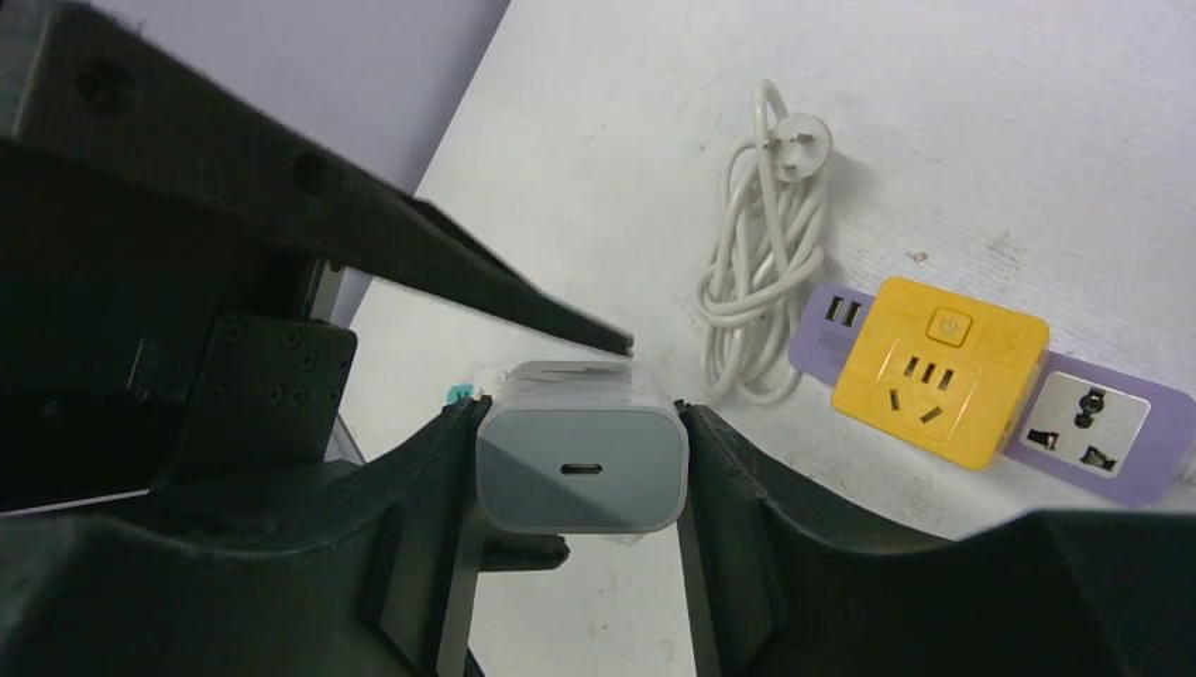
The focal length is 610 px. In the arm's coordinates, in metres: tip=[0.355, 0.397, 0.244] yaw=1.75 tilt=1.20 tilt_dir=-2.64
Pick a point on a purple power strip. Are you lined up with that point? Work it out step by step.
Purple power strip: at (824, 339)
Going straight down, the gripper lands at: (581, 412)
Offset right in the picture ≈ -0.005 m (measured parallel to the ground, though from here the point appears right of the landing spot)
Offset up in the picture ≈ 0.053 m
Picture right, in the arm's axes = (cos(yaw), sin(yaw)) = (cos(1.75), sin(1.75)) = (-0.178, 0.984)
Picture up, in the arm's axes = (-sin(yaw), cos(yaw)) = (-0.984, -0.178)
Move = offset right * picture right + offset up * picture up = -0.005 * (-0.178, 0.984) + 0.053 * (-0.984, -0.178) = (-0.051, -0.014) m
New position = tip + move = (0.355, 0.397) + (-0.051, -0.014) = (0.304, 0.383) m
Distance to move = sqrt((-0.051)^2 + (-0.014)^2) = 0.053 m
Lined up (within 0.02 m)? 0.053 >= 0.02, so no
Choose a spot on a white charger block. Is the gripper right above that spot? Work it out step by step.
White charger block: at (583, 437)
Going straight down, the gripper lands at: (581, 412)
Offset right in the picture ≈ 0.023 m
Offset up in the picture ≈ -0.008 m
Picture right, in the arm's axes = (cos(yaw), sin(yaw)) = (cos(1.75), sin(1.75)) = (-0.178, 0.984)
Picture up, in the arm's axes = (-sin(yaw), cos(yaw)) = (-0.984, -0.178)
Move = offset right * picture right + offset up * picture up = 0.023 * (-0.178, 0.984) + (-0.008) * (-0.984, -0.178) = (0.004, 0.024) m
New position = tip + move = (0.355, 0.397) + (0.004, 0.024) = (0.359, 0.421) m
Distance to move = sqrt(0.004^2 + 0.024^2) = 0.024 m
Lined up (within 0.02 m)? 0.024 >= 0.02, so no
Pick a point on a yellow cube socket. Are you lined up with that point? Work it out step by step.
Yellow cube socket: at (944, 363)
Going straight down, the gripper lands at: (581, 412)
Offset right in the picture ≈ 0.057 m
Offset up in the picture ≈ 0.025 m
Picture right, in the arm's axes = (cos(yaw), sin(yaw)) = (cos(1.75), sin(1.75)) = (-0.178, 0.984)
Picture up, in the arm's axes = (-sin(yaw), cos(yaw)) = (-0.984, -0.178)
Move = offset right * picture right + offset up * picture up = 0.057 * (-0.178, 0.984) + 0.025 * (-0.984, -0.178) = (-0.035, 0.052) m
New position = tip + move = (0.355, 0.397) + (-0.035, 0.052) = (0.320, 0.449) m
Distance to move = sqrt((-0.035)^2 + 0.052^2) = 0.063 m
Lined up (within 0.02 m)? 0.063 >= 0.02, so no
